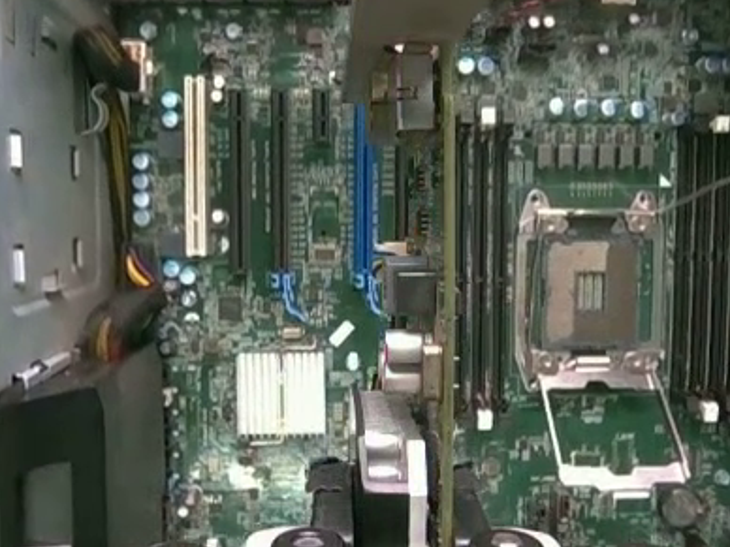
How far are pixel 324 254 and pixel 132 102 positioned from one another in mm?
121

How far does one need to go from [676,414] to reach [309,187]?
0.22 metres

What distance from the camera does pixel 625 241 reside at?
38.0cm

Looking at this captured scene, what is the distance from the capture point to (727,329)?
38.6 cm

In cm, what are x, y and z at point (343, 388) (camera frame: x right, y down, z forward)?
(-1.1, 5.8, 37.7)

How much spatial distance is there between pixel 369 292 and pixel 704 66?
0.20 m

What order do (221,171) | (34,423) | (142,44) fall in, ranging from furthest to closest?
1. (221,171)
2. (142,44)
3. (34,423)

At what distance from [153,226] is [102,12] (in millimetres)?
103

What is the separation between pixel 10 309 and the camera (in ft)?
0.79

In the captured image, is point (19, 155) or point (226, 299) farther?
point (226, 299)

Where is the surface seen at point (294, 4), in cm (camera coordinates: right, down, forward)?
(-3.5, -13.3, 36.3)

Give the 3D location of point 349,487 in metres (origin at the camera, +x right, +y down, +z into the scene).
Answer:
(-0.003, 0.039, 0.136)

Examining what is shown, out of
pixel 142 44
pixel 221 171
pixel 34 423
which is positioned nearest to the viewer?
pixel 34 423

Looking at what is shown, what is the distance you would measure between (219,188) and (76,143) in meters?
0.08

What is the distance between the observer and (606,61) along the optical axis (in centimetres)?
37.3

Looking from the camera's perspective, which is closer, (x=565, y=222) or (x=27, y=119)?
(x=27, y=119)

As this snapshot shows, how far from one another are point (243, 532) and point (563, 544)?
167 millimetres

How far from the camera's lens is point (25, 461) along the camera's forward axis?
9.23 inches

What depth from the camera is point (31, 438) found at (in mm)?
235

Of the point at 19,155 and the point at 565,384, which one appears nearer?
the point at 19,155

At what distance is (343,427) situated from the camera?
1.241ft

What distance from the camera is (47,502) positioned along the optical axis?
9.62 inches

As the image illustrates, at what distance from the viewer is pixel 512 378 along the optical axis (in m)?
0.38
